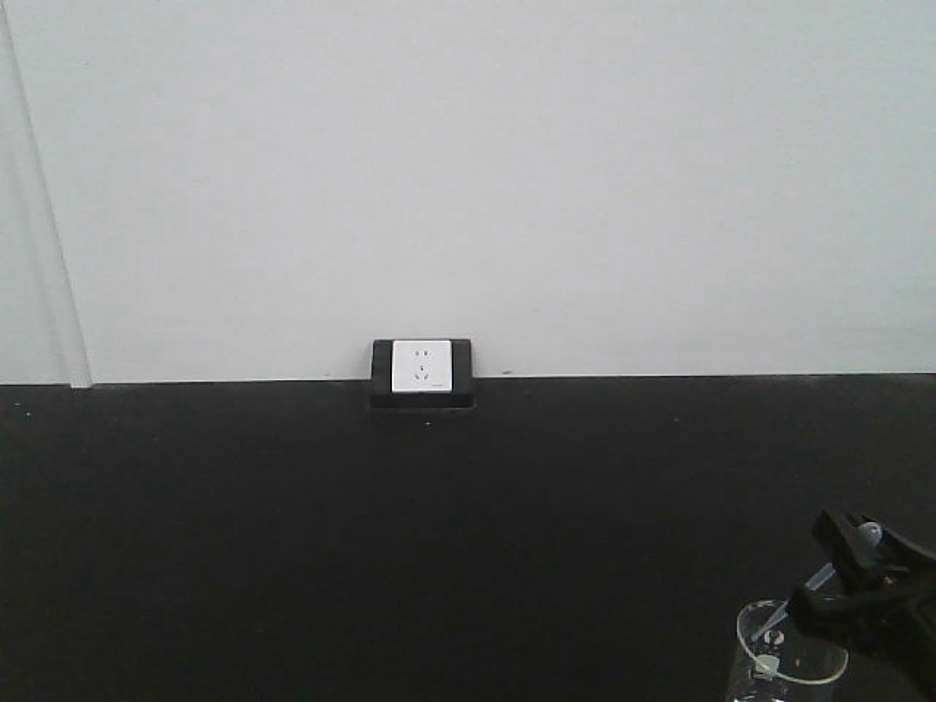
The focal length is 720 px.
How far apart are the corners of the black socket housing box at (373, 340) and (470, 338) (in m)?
0.145
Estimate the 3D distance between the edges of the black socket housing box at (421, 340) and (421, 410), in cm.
11.1
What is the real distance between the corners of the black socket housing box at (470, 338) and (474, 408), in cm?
11.4
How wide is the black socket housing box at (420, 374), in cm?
14.7
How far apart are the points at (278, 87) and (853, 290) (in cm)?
86.9
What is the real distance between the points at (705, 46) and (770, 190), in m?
0.224
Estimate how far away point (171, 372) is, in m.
1.101
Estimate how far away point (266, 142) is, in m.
0.959
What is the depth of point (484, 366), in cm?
110.5
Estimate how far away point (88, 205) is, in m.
0.985
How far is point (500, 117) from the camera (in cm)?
95.4
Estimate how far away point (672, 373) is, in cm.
111.4
